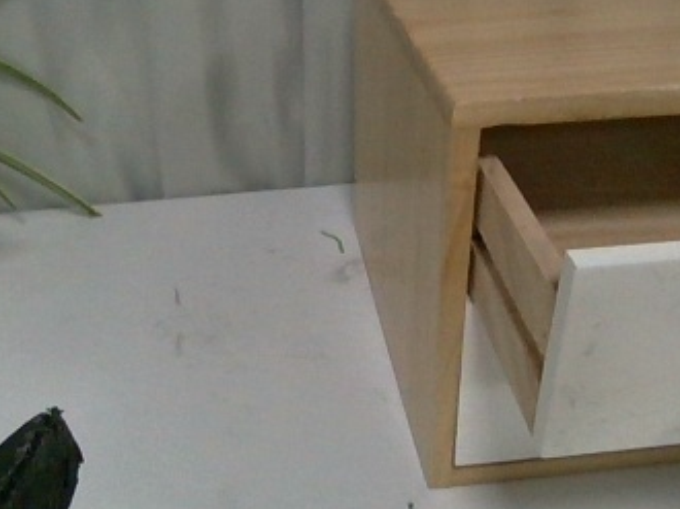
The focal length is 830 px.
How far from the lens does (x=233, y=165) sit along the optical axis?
0.67 m

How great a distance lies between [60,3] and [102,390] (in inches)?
10.93

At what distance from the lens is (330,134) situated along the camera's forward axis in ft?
2.16

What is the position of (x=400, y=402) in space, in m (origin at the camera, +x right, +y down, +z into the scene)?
(0.035, 0.086, 0.482)

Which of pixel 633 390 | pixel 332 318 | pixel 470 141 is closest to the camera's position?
pixel 633 390

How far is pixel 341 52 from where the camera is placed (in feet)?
2.02

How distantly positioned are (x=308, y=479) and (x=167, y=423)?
9.1cm

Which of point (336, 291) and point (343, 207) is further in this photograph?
point (343, 207)

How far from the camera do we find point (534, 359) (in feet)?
0.92

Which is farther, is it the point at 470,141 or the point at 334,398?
the point at 334,398

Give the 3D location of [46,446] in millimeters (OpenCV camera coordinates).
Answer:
(-33, 22, 92)

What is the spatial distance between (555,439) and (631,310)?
57mm

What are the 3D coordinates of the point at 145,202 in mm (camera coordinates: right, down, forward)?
(-163, -43, 679)

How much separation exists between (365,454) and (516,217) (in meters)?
0.20

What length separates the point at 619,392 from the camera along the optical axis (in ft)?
0.89

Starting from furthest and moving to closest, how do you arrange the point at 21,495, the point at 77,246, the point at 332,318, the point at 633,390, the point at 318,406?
1. the point at 77,246
2. the point at 332,318
3. the point at 318,406
4. the point at 633,390
5. the point at 21,495

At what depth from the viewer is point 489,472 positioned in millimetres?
424

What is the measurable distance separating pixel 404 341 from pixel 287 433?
0.08m

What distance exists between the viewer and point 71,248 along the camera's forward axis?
2.035ft

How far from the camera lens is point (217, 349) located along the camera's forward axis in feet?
1.72

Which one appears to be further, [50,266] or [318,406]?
[50,266]

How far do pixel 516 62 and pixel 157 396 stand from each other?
11.20 inches

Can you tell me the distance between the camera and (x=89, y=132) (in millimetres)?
630
